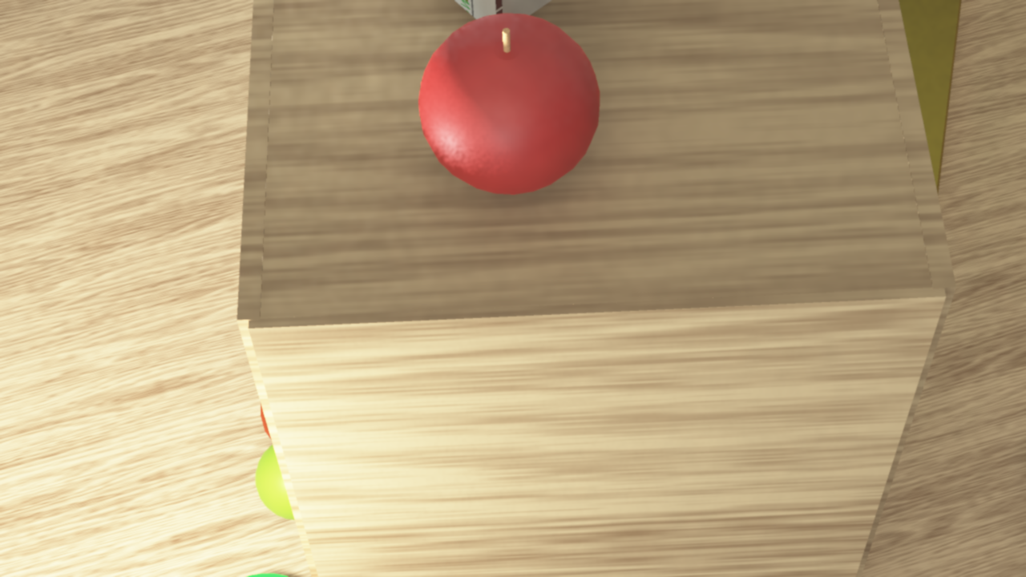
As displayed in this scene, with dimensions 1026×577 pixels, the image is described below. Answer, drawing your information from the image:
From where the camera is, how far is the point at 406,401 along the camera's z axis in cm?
70.7

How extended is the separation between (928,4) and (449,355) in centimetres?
110.2

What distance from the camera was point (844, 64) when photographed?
0.72 meters

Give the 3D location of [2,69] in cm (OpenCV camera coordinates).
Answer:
(-46.6, -20.0, 166.7)

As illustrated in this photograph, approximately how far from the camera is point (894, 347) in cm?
68.6

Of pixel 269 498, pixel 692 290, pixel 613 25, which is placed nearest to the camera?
pixel 692 290

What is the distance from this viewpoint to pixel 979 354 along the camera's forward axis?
147.8 centimetres

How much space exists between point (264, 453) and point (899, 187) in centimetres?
80.2

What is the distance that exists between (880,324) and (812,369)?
3.8 cm

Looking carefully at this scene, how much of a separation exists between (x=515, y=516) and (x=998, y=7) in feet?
3.44

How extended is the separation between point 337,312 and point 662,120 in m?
0.15

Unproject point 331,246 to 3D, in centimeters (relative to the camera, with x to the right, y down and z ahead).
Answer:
(-6.7, -1.6, 67.6)

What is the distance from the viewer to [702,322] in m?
0.67

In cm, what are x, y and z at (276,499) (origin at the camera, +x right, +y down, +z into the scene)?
(-17.7, 15.9, 137.5)

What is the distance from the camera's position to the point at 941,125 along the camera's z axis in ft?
5.21

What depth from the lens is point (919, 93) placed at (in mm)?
1609

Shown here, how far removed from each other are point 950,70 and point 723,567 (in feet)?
2.91

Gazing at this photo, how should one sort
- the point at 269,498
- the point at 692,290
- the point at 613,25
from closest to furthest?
1. the point at 692,290
2. the point at 613,25
3. the point at 269,498

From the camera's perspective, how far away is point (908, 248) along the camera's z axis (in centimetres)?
66.8

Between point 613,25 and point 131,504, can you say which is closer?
point 613,25

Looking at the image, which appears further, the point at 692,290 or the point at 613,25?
the point at 613,25

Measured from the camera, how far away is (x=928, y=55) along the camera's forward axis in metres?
1.63
